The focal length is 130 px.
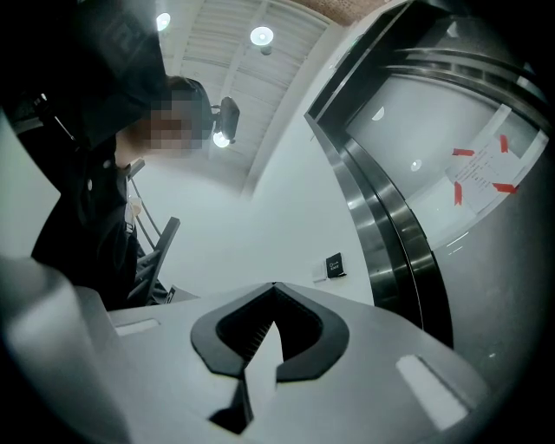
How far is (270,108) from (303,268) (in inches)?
180.33

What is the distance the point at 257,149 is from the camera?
4.27m

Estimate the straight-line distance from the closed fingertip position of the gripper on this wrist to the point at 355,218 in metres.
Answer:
0.45

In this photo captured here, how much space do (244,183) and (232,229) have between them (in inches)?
76.73

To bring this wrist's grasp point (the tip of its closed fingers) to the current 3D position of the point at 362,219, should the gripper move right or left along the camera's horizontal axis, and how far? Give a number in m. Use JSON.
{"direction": "right", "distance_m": 0.305}

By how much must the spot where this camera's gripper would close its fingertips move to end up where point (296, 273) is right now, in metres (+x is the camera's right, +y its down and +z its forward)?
(0.121, 0.262, 0.645)

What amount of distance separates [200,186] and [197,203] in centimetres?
66.5

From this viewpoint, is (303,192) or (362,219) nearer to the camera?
(362,219)

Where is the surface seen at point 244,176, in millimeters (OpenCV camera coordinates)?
(-1245, -1733, 4851)

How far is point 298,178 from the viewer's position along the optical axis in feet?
3.98

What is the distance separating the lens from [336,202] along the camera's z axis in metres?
0.63

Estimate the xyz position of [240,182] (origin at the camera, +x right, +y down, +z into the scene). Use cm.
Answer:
(-133.9, -141.9, 461.1)

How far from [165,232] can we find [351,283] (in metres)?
2.34

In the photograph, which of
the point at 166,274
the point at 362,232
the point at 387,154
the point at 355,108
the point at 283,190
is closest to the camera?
the point at 362,232

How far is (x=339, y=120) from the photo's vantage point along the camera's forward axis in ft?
3.36

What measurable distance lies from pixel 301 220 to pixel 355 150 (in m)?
0.67

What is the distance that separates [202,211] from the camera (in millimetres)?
3459

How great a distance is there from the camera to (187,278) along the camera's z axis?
2.55 m

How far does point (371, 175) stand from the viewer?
25.45 inches

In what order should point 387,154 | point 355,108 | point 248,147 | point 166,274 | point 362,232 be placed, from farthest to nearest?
1. point 248,147
2. point 166,274
3. point 355,108
4. point 387,154
5. point 362,232

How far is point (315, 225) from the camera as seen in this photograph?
0.75m

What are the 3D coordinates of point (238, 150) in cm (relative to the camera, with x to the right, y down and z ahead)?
(-139.2, -258.0, 434.2)

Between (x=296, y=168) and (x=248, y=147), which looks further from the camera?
(x=248, y=147)

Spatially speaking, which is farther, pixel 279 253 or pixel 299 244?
pixel 279 253

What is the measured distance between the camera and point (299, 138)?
1645 mm

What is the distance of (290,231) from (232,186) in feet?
12.98

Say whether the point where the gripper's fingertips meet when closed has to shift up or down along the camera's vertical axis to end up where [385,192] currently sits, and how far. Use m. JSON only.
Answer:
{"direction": "up", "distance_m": 0.200}
